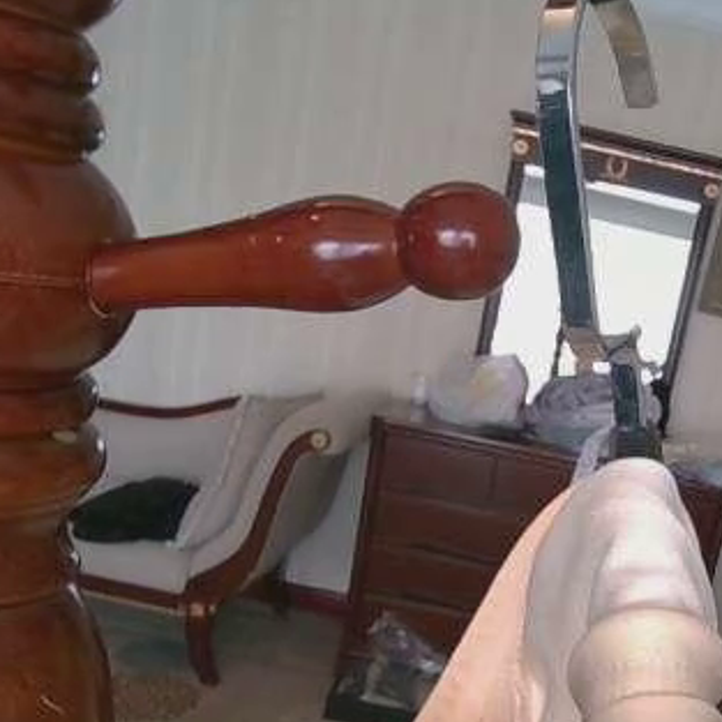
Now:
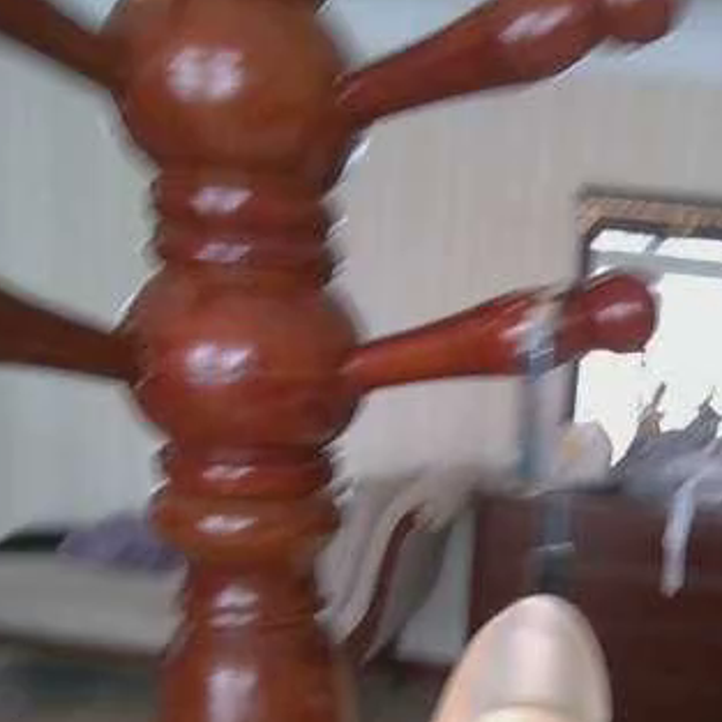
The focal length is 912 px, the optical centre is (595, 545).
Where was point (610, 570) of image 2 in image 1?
[509, 517]
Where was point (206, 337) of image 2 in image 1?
out of view
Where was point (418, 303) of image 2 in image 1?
hidden
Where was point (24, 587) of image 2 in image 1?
out of view
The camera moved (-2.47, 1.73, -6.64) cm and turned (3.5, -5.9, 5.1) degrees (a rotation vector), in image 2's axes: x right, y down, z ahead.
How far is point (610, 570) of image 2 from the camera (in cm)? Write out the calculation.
Same point in image 1: (509, 517)
Lens distortion: small
Without the rotation = (509, 517) rotated by (-3.5, 5.9, -5.1) degrees = (603, 576)
Parallax in x = 603 - 610 = -7 px, too small to triangulate
Depth: about 301.1 cm
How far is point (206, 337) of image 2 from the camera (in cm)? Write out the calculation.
Same point in image 1: out of view, so can't triangulate
Depth: about 31.0 cm
